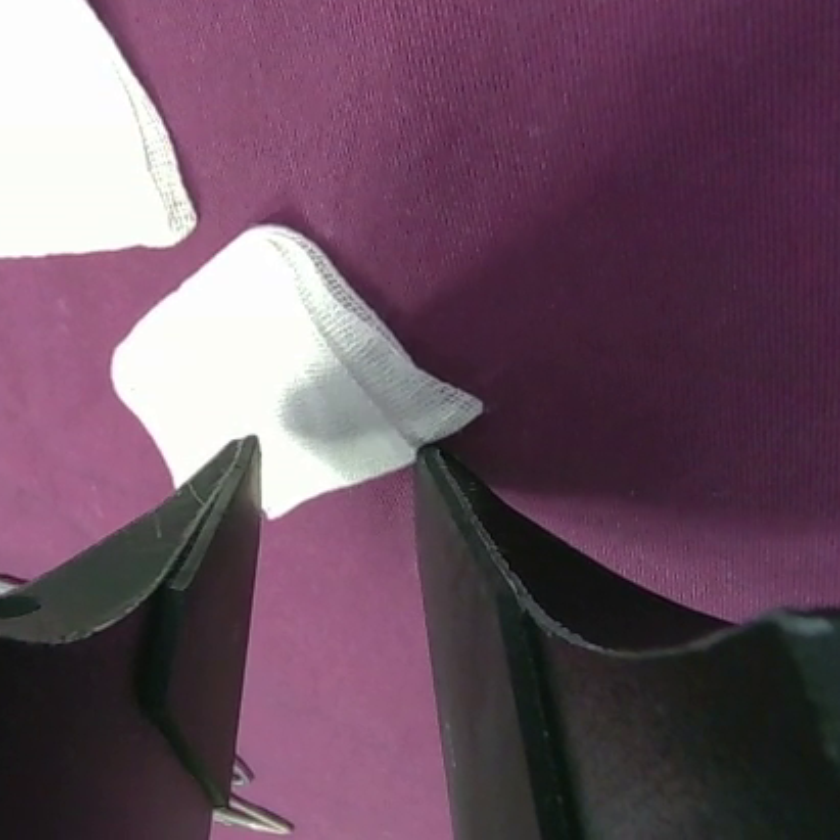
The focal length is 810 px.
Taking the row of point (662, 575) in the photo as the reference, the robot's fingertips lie above it.
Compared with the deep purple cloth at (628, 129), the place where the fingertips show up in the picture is lower.
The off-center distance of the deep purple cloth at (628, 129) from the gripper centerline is 3.6 cm right.
